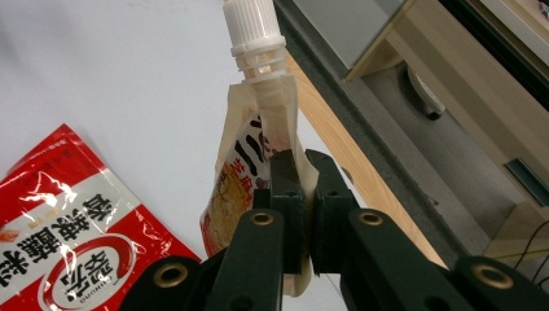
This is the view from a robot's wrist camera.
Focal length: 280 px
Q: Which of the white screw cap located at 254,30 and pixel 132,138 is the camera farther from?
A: pixel 132,138
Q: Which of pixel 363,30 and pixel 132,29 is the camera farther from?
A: pixel 363,30
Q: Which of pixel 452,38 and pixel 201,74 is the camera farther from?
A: pixel 452,38
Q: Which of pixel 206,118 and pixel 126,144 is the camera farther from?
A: pixel 206,118
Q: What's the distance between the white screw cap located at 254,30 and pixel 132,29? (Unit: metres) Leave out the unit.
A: 0.453
